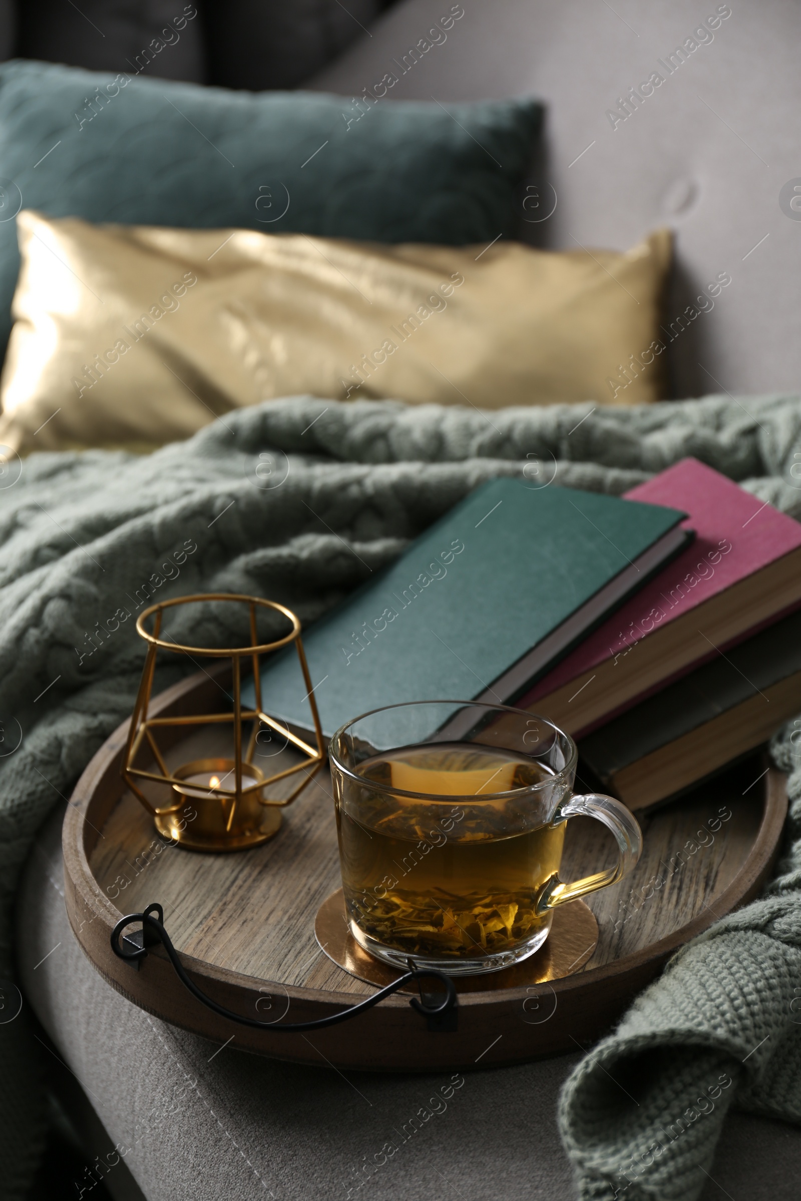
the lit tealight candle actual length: 35 millimeters
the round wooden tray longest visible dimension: 281 millimeters
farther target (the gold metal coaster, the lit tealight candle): the lit tealight candle
